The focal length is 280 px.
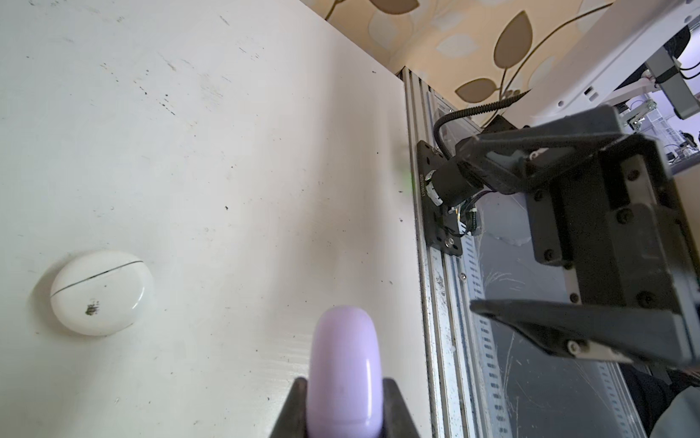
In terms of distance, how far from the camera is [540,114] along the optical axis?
1.096 feet

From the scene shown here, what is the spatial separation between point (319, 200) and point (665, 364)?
278 mm

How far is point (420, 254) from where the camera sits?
15.29 inches

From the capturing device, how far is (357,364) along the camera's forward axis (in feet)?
0.242

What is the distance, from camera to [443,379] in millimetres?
316

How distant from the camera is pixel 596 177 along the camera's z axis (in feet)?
0.579

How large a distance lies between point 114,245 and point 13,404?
0.305ft

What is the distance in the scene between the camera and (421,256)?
1.269 feet

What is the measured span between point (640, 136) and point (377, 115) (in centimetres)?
36.3

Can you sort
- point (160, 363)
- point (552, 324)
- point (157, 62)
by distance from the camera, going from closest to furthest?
1. point (552, 324)
2. point (160, 363)
3. point (157, 62)

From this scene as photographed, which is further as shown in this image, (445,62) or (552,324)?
(445,62)

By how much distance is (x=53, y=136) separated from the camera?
8.16 inches

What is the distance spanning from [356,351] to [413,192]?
38.8 centimetres

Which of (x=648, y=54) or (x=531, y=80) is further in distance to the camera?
(x=531, y=80)

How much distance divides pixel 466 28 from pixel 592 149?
1.753 feet

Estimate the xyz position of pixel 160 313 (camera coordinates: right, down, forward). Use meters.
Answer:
(-0.134, 0.062, 0.197)

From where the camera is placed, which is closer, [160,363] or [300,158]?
[160,363]

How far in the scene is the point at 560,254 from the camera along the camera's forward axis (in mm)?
179

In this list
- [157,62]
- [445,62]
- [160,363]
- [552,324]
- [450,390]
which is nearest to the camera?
[552,324]

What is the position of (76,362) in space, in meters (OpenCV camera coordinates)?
(-0.163, 0.080, 0.164)

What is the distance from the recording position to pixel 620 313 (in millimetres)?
128

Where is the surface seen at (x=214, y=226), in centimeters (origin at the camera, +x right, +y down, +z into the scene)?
(-11.8, 0.7, 24.6)

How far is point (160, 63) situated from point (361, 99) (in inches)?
11.10
